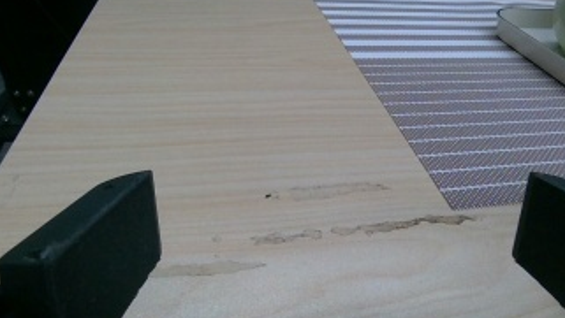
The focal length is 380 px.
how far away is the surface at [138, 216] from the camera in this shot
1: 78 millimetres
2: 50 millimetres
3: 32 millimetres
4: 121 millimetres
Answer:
1
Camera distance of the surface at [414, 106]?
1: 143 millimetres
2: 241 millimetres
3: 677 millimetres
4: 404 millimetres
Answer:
2
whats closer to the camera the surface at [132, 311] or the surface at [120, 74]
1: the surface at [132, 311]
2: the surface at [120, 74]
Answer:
1
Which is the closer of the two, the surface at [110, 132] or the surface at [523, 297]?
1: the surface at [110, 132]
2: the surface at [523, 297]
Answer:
2
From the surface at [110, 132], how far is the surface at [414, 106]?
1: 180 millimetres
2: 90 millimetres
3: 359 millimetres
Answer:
1
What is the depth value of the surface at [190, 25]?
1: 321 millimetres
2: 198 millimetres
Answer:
1
